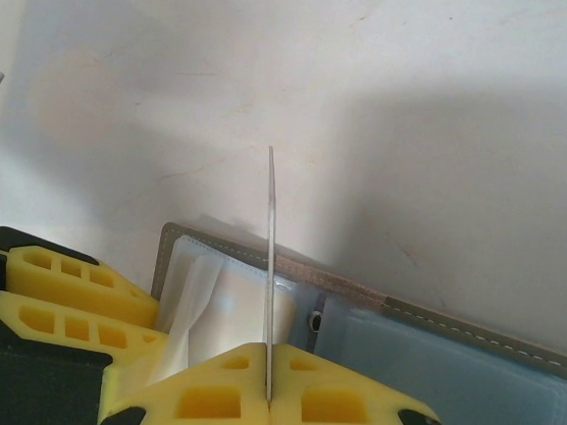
[INFO] depth of point (243, 87): 0.162 metres
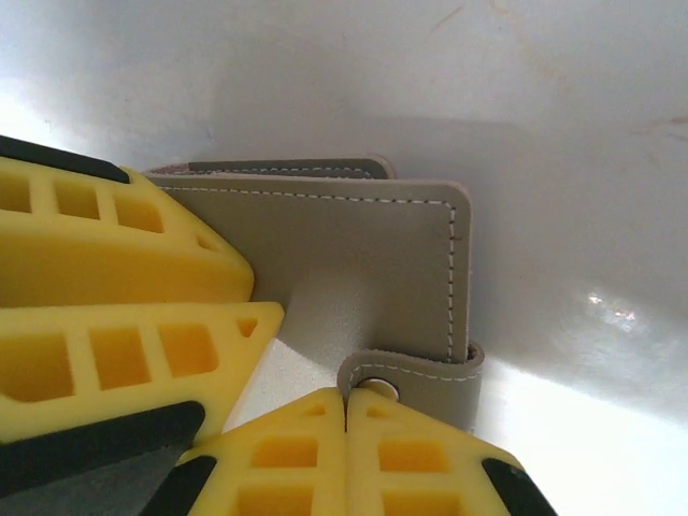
[INFO] depth of the metal snap stud near (376, 385): 0.090 metres
